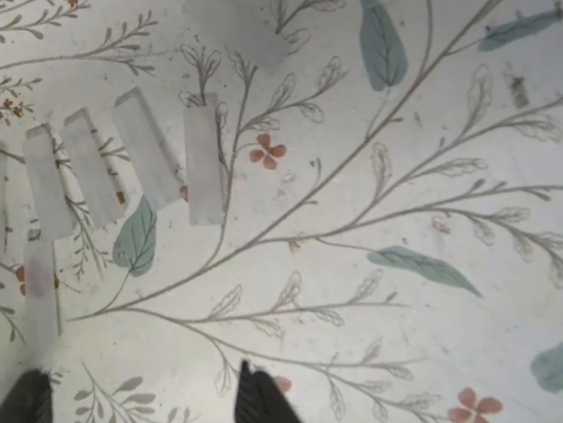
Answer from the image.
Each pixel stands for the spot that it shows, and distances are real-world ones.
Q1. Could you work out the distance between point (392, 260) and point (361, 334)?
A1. 2.7 cm

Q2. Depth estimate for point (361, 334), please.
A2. 19.9 cm

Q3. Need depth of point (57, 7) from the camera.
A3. 18.0 cm

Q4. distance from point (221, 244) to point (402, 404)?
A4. 7.8 cm

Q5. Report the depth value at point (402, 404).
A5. 20.3 cm

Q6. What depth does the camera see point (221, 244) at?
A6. 19.5 cm

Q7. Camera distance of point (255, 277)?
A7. 19.7 cm

